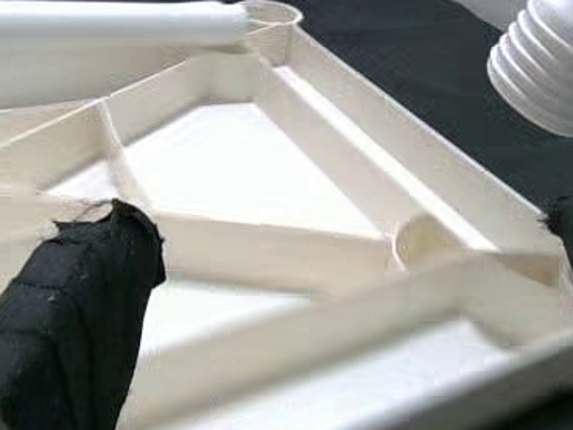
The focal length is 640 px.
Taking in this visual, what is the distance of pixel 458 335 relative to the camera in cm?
26.4

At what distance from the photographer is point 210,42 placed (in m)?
0.417

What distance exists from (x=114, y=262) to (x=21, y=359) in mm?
24

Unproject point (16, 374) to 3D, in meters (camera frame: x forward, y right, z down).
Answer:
(0.063, -0.026, 0.015)

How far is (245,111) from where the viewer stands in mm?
420

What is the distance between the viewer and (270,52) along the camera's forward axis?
1.544 ft

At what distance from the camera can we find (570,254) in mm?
99

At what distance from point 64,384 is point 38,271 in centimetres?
1.4

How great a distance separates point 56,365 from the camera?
70mm

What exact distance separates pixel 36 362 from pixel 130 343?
0.077 ft

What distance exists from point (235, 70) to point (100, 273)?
0.359 metres

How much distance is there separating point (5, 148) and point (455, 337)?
0.728 ft

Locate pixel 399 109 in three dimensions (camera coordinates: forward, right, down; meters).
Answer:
(0.377, 0.068, -0.064)

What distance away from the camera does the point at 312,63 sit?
18.13 inches

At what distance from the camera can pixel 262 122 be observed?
41.3 centimetres

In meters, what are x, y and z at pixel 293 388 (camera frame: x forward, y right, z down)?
(0.230, 0.002, 0.061)

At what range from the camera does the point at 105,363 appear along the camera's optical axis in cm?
8.2
